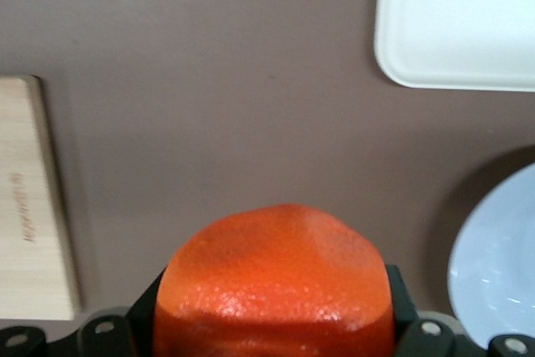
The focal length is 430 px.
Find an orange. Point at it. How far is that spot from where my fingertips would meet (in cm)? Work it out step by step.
Where the fingertips would meet: pixel (282, 296), depth: about 16.4 cm
Orange: pixel (275, 306), depth: about 11.1 cm
Forward = object depth - fingertip depth = 11.1 - 16.4 = -5.3 cm
Right of the fingertips: about 0.2 cm
Down from the fingertips: about -1.8 cm
Straight-line distance = sqrt(forward^2 + right^2 + down^2) = sqrt((-5.3)^2 + 0.2^2 + (-1.8)^2) = 5.6 cm
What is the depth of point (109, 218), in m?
0.401
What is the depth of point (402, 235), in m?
0.396
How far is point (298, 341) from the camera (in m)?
0.109
